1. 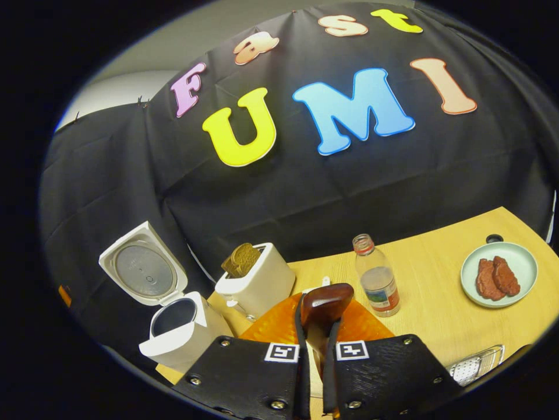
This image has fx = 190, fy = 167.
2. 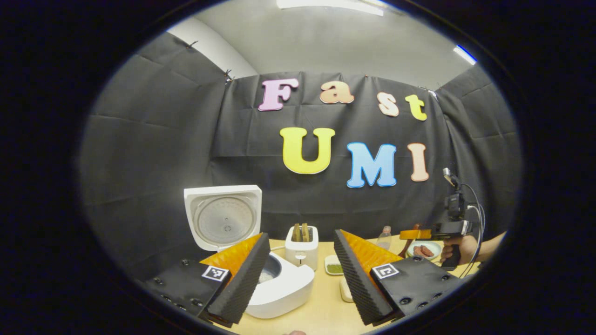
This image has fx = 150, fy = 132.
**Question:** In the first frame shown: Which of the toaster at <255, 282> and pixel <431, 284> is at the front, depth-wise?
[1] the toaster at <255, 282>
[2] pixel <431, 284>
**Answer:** [2]

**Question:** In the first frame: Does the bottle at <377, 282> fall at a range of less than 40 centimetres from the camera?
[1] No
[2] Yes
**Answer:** [2]

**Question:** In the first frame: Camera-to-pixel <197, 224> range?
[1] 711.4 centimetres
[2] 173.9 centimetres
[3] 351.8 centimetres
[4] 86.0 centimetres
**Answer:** [4]

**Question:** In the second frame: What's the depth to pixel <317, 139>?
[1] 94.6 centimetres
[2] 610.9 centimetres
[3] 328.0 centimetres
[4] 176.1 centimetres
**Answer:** [1]

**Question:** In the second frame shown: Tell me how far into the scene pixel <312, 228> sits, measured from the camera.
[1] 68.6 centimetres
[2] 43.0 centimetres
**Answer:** [1]

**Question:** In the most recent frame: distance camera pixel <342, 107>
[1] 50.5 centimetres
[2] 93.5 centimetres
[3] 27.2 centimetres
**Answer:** [2]

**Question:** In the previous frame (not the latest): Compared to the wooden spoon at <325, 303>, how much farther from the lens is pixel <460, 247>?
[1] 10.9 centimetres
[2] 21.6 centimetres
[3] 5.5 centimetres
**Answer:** [2]

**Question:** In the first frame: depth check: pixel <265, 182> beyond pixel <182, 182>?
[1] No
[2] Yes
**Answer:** [1]

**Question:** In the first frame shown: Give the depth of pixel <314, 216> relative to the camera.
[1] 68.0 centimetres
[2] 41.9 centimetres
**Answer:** [1]

